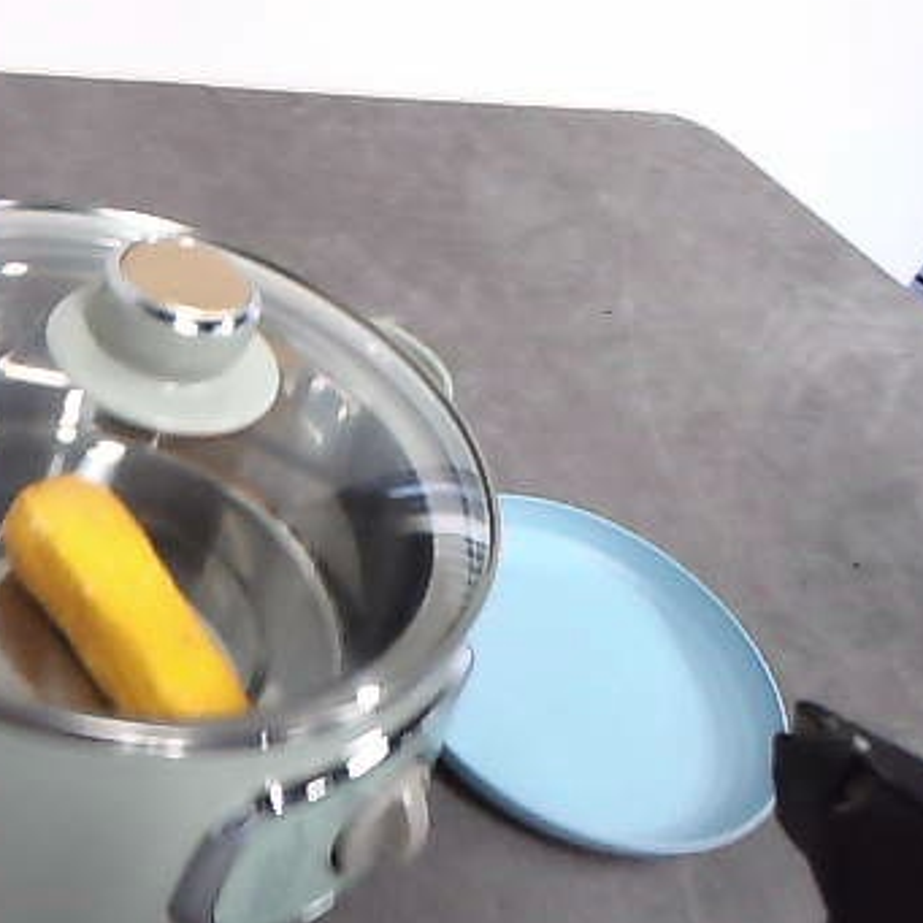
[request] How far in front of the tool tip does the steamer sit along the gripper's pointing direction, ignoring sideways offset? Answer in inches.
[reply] About 9.6 in along the axis.
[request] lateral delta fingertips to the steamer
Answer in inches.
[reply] Roughly 3.7 in to the left for the steamer.
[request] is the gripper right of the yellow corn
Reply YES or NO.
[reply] YES
